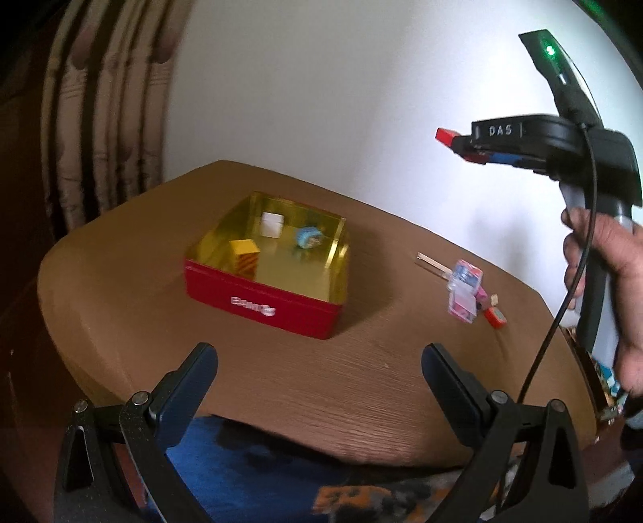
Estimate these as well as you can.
Answer this for the image: the point at [148, 171] closer to the camera than the point at [285, 452]? -> No.
Can you measure the point at [285, 452] to the point at [318, 268]? -> 26.6 cm.
Now determine: the point at [337, 178] or the point at [346, 236], which is farther from the camera? -> The point at [337, 178].
in the picture how much farther away the point at [318, 268] is than the point at [237, 362] -> 15.6 cm.
Would you say the point at [353, 113] sits under 100 cm away from the camera? -> Yes.
